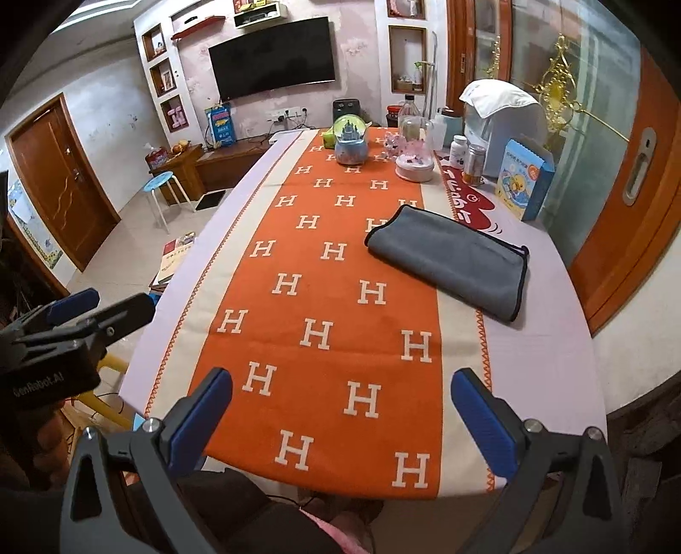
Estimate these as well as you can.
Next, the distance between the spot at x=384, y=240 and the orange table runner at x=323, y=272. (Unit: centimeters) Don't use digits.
twelve centimetres
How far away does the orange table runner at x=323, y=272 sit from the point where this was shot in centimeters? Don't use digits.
forty-six centimetres
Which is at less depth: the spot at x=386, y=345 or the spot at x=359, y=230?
the spot at x=386, y=345
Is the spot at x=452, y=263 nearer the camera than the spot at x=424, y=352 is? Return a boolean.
false
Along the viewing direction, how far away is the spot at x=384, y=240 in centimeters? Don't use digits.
forty-six centimetres
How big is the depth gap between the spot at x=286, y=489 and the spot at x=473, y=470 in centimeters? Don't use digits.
fifty-six centimetres
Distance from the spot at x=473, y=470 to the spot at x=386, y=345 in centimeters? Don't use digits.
twenty-two centimetres
